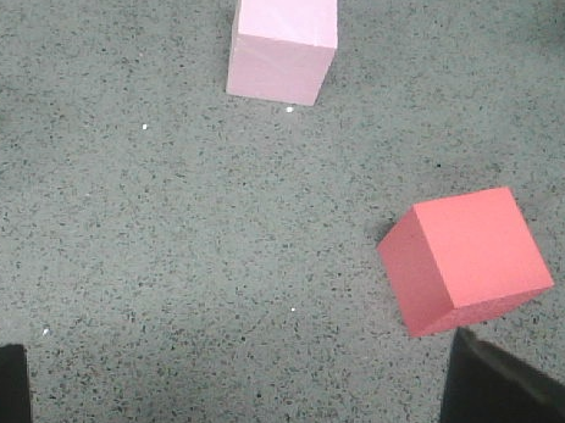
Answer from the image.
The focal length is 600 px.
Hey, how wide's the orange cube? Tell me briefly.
About 8.2 centimetres.
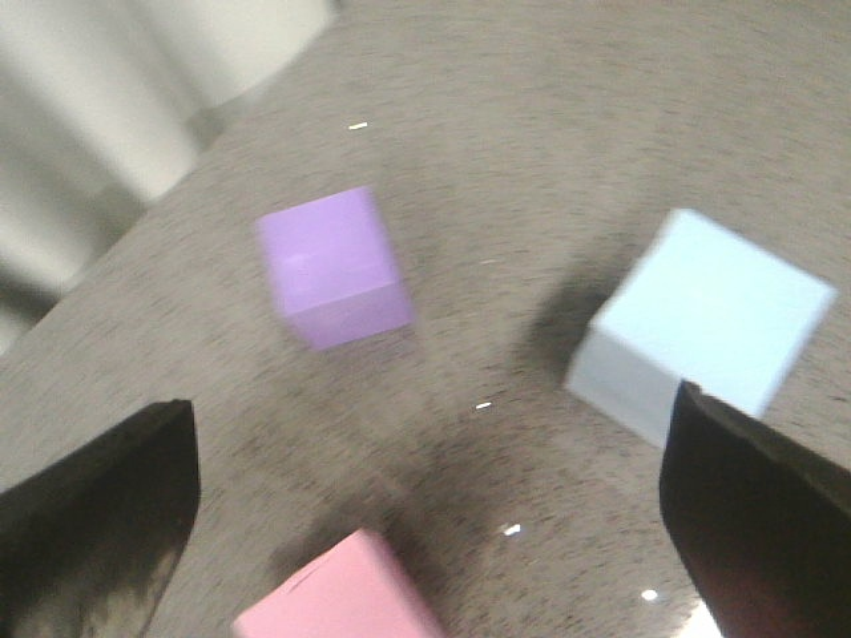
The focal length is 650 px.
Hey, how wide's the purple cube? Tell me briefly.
About 6.2 centimetres.
